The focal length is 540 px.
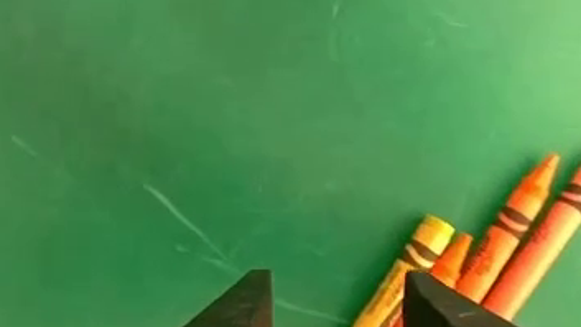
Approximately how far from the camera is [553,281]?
0.491 feet

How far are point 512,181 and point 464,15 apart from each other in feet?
0.155

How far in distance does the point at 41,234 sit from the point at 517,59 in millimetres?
132

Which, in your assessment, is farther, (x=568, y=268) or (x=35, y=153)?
(x=568, y=268)

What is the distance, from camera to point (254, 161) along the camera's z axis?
137 mm

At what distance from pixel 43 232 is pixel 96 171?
0.064ft

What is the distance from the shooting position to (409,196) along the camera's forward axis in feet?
0.470

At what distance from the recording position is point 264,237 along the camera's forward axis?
13.7 cm

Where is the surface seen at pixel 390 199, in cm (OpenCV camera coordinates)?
(2.7, 1.0, 14.3)

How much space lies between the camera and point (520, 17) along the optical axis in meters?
0.149

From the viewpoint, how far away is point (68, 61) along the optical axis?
131 millimetres

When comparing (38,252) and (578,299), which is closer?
(38,252)

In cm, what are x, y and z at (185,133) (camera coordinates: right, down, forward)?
(-2.6, -0.7, 13.5)

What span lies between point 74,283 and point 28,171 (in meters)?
0.029

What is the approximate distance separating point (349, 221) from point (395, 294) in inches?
0.90

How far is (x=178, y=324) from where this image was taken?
5.26 inches

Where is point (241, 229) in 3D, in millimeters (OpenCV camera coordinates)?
(-13, 17, 137)

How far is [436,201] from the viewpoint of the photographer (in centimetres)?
14.5

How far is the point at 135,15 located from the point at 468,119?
0.090 m

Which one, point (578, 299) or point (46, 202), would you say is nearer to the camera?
point (46, 202)

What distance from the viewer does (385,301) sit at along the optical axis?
0.138 meters
